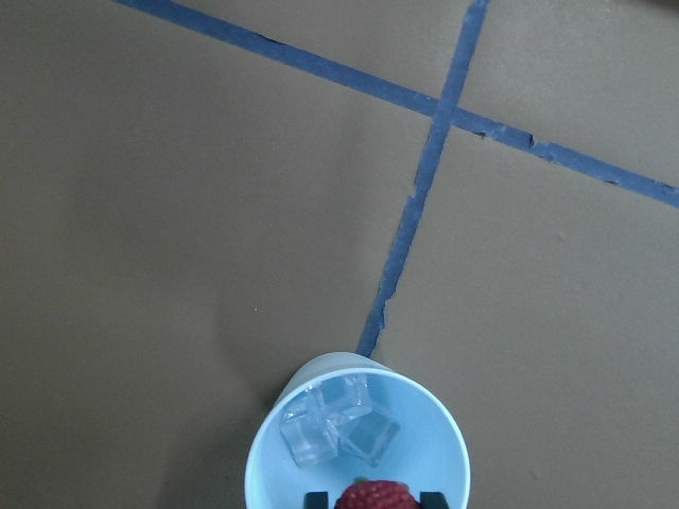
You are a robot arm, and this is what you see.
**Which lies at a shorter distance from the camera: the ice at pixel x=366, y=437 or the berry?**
That would be the berry.

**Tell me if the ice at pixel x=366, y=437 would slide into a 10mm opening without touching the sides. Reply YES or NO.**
NO

